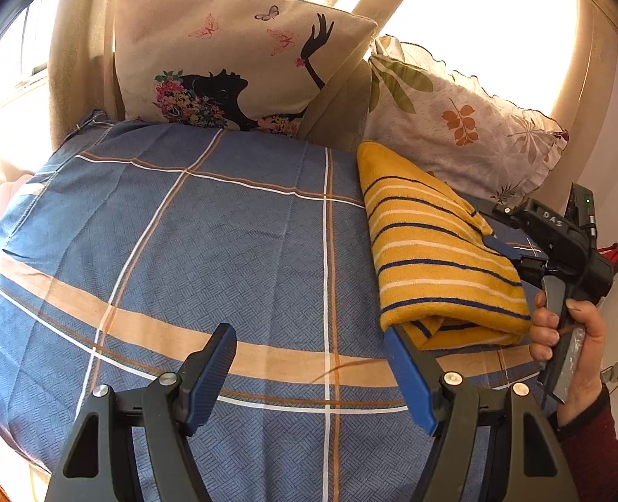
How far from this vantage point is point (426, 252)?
0.209 metres

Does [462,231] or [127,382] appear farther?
[462,231]

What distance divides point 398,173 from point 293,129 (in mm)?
220

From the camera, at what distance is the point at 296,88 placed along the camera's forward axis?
12.21 inches

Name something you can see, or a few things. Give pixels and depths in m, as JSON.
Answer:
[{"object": "bed", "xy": [188, 251], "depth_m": 0.215}]

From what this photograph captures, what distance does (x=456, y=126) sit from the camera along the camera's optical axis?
34.2cm

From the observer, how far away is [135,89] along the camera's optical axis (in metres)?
0.271

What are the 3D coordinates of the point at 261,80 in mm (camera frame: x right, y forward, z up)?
(-65, 288, 235)

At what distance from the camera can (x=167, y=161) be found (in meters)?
0.291

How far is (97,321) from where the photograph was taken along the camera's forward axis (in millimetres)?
145

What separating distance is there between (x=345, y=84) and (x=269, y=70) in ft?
0.535

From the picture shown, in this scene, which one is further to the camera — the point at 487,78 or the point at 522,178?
the point at 522,178

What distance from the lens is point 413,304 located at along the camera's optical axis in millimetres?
177

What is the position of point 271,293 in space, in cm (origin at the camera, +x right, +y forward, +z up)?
(-3.1, 20.6, -3.5)

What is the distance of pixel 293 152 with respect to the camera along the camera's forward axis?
0.365 meters

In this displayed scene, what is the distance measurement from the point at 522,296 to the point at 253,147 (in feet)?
1.329

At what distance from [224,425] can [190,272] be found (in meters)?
0.128

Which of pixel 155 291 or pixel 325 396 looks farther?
pixel 155 291
